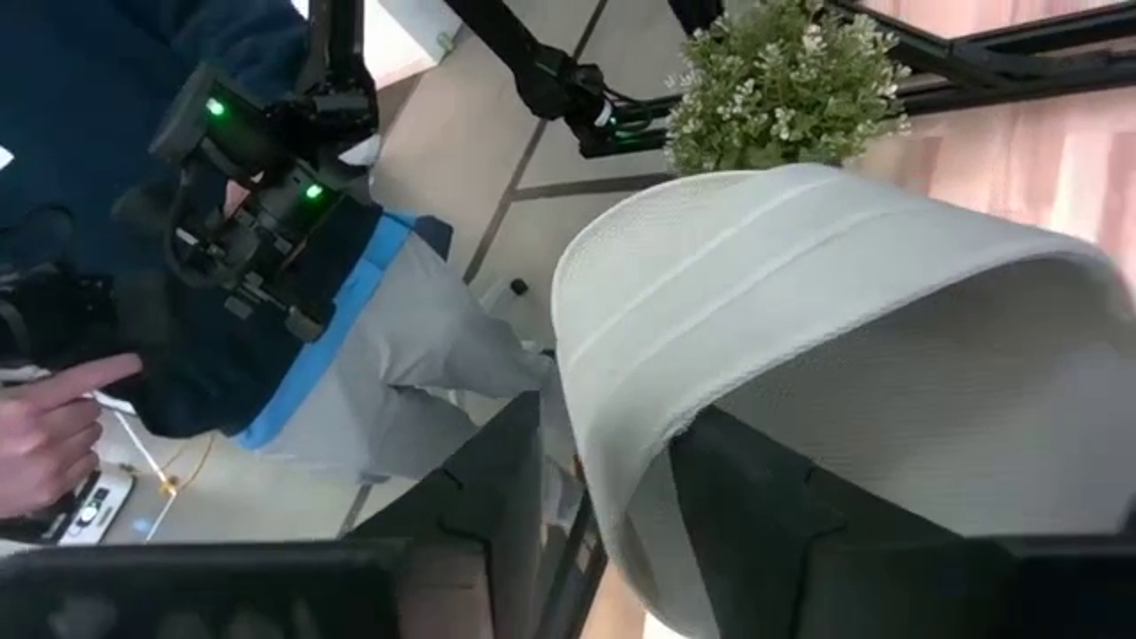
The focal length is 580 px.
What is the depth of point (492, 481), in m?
0.07
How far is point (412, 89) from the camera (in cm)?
416.9
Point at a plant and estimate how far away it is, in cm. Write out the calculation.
Pixel: (790, 80)
Edges: (683, 90), (909, 73)
Span in pixels = sqrt((909 - 683)^2 + (90 - 73)^2) = 227 px
Actual span ≈ 17.9 cm
Depth = focal length * actual span / span in pixels = 580 * 17.9 / 227 = 45.7 cm
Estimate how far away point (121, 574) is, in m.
0.04
